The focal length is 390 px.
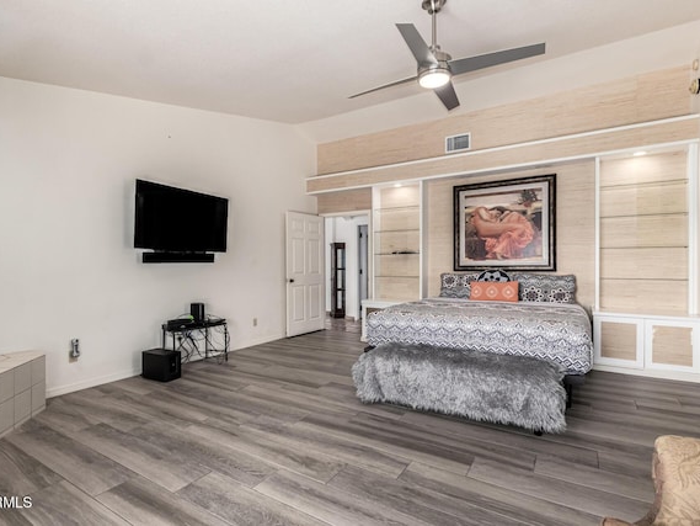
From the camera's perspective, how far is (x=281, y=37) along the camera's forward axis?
11.4 feet

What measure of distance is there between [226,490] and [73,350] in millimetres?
2698

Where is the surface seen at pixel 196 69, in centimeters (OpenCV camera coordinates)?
(-155, -195, 392)

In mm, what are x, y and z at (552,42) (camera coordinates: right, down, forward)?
(2001, -2175, 3948)

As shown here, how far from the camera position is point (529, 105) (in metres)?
5.25

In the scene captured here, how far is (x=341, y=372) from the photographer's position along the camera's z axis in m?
4.48

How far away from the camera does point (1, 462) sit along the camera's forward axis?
8.18ft

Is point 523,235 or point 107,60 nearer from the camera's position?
point 107,60

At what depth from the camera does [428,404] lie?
323cm

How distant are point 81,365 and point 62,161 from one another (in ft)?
6.73

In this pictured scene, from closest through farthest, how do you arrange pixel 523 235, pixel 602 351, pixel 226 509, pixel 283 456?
pixel 226 509 < pixel 283 456 < pixel 602 351 < pixel 523 235

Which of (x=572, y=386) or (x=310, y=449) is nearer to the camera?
(x=310, y=449)

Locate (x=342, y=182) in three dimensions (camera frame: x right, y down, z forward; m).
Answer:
(-0.13, -1.33, 6.55)

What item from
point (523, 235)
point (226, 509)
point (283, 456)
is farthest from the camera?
point (523, 235)

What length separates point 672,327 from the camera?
4.21 m

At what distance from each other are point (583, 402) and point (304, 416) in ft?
8.11

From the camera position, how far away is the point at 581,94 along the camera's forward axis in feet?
16.2

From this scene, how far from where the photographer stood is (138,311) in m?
4.43

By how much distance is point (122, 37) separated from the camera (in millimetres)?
3205

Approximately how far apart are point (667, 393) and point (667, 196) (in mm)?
2250

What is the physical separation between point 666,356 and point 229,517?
4.56 m

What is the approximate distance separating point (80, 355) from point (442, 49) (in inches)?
187

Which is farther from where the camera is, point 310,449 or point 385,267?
point 385,267
